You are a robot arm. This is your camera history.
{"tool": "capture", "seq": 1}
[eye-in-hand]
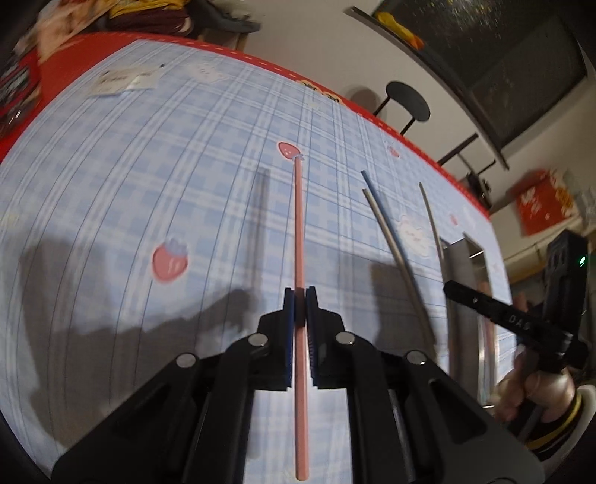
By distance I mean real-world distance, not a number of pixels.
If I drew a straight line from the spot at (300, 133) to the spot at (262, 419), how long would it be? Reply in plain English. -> Estimated: 11 in.
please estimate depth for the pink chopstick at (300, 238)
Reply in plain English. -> Approximately 6 in.
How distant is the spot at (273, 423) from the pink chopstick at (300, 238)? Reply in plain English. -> The distance is about 5 in.
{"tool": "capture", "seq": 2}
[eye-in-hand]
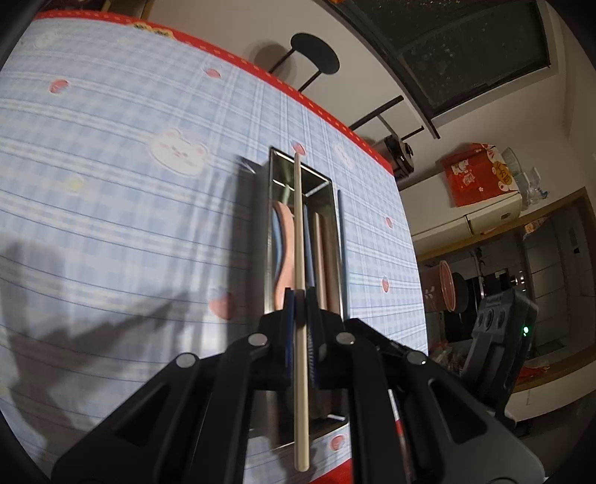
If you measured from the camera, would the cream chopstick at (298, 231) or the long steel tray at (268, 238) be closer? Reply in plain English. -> Pretty sure it's the cream chopstick.
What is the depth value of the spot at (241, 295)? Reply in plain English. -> About 8 in.
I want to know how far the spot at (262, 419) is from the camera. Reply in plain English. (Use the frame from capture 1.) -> Close to 4 in.
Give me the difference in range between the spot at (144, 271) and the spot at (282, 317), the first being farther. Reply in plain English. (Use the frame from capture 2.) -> Roughly 2 in farther from the camera.
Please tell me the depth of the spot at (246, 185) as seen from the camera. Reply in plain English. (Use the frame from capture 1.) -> I'd say 7 in.
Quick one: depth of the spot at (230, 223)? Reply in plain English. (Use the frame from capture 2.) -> The camera is 8 in from the spot at (230, 223).
